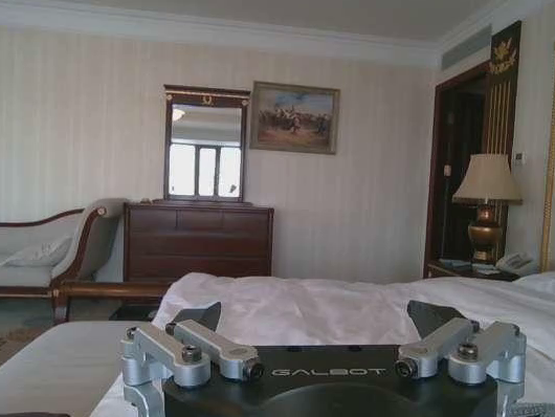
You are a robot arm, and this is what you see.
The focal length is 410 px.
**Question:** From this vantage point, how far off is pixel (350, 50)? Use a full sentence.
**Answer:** From the look of it, pixel (350, 50) is 3.76 m from the camera.

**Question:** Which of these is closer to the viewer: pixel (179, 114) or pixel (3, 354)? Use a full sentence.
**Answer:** Weighing pixel (179, 114) against pixel (3, 354) for camera distance, the nearer is pixel (3, 354).

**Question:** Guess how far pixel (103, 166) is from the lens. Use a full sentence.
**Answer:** Relative to the camera, pixel (103, 166) sits at a depth of 3.53 m.

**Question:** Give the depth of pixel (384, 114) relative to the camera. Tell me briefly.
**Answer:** The camera sees pixel (384, 114) at a depth of 3.82 m.

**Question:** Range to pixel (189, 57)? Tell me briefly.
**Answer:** Looking through the camera, pixel (189, 57) is about 3.59 m away.

